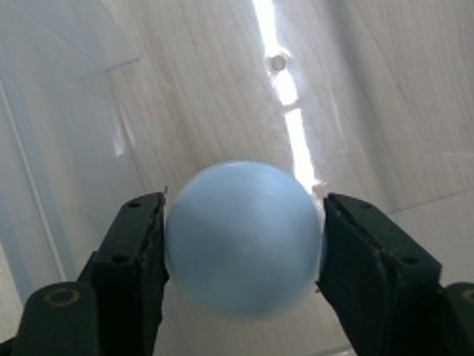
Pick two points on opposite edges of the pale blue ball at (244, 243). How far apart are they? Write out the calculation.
Physical span ≈ 3.4 cm
Edge pixels: (244, 162), (244, 315)
Span in pixels = 315 - 162 = 153 px
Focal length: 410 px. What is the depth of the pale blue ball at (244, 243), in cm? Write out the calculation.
Distance = focal length * physical span / span in pixels = 410 * 3.4 / 153 = 9.1 cm
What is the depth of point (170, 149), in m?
0.171
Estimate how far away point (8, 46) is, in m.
0.167
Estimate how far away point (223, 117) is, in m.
0.168
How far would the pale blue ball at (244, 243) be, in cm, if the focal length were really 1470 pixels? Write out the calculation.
Distance = focal length * physical span / span in pixels = 1470 * 3.4 / 153 = 32.7 cm
